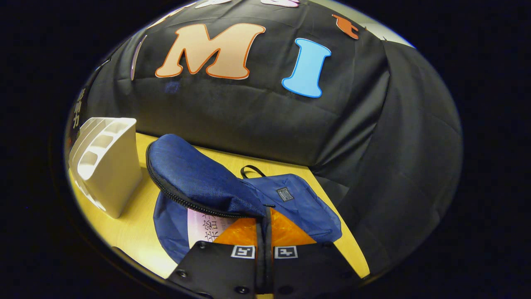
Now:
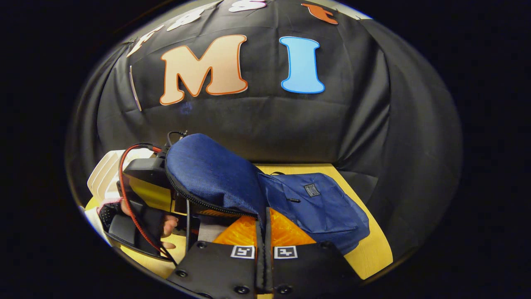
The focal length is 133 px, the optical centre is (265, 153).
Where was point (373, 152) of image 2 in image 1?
[349, 163]
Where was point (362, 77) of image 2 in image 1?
[359, 93]
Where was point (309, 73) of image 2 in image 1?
[311, 77]
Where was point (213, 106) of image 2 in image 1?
[207, 87]
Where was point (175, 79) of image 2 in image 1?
[179, 54]
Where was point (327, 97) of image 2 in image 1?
[321, 104]
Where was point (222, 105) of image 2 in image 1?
[217, 89]
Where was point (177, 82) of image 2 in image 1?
[180, 57]
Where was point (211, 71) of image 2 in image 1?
[218, 53]
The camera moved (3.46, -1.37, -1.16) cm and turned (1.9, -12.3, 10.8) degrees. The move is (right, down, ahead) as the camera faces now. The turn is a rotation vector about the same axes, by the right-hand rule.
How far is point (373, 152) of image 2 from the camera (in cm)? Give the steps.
In image 1: (349, 163)
Lens distortion: too large to triangulate
Estimated depth: about 51.4 cm
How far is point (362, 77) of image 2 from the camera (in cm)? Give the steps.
In image 1: (359, 93)
Lens distortion: too large to triangulate
Estimated depth: about 36.8 cm
